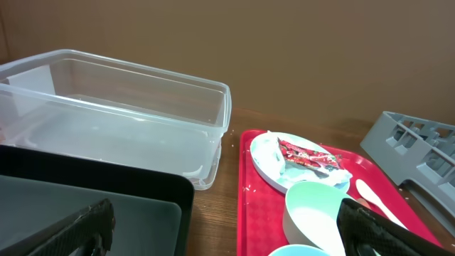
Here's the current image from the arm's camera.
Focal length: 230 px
Along the approach direction, how far is the white spoon past the fingertips?
Around 0.244 metres forward.

What forward advance puts the fingertips level with the red tray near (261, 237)?
Estimated 0.129 metres.

Sideways, where's the white spoon compared to the fingertips?
My estimate is 0.248 metres right.

How much should the hand move up or down, in its own frame, to line up with the red tray?
Estimate: 0.179 metres down.

What direction, left or right, puts the gripper in line with the red tray?
Right.

